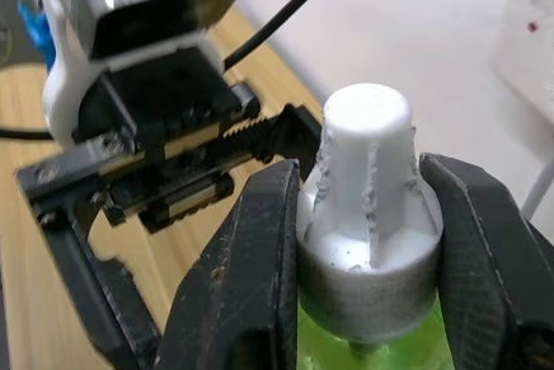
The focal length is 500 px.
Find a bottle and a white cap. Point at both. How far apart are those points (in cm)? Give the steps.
Bottle: pixel (374, 360), depth ≈ 9.2 cm
White cap: pixel (367, 220), depth ≈ 7.8 cm
Difference across the image ≈ 2.9 cm
Depth difference = 9.2 − 7.8 = 1.4 cm
Total distance = √(difference across the image² + depth difference²) = √(2.9² + 1.4²) = 3.2 cm
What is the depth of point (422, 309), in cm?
8.5
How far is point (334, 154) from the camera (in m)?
0.08
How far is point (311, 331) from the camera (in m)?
0.09
